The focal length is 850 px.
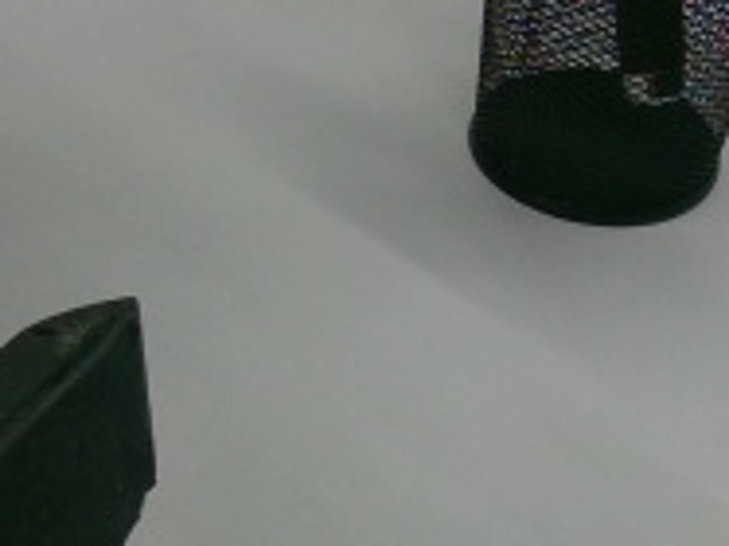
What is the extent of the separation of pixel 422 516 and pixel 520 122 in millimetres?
121

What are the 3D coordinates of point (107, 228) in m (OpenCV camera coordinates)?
(-0.074, -0.013, 0.252)

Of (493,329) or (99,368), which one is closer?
(99,368)

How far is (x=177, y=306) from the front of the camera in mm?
229

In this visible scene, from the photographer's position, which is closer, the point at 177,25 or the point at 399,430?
the point at 399,430

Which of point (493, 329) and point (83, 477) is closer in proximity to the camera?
point (83, 477)

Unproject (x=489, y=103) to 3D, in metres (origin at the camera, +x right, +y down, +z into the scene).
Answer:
(0.039, -0.052, 0.259)

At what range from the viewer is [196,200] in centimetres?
26.2

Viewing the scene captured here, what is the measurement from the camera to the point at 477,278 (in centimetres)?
23.6

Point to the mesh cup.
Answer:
(621,21)

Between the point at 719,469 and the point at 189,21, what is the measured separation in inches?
10.22

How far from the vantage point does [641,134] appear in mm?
235

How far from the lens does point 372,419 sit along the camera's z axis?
0.201 meters

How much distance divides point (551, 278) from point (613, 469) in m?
0.063

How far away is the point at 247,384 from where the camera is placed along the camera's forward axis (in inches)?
8.27

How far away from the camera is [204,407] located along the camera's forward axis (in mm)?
205

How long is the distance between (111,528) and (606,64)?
0.592 feet

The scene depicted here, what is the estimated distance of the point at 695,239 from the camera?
247 millimetres
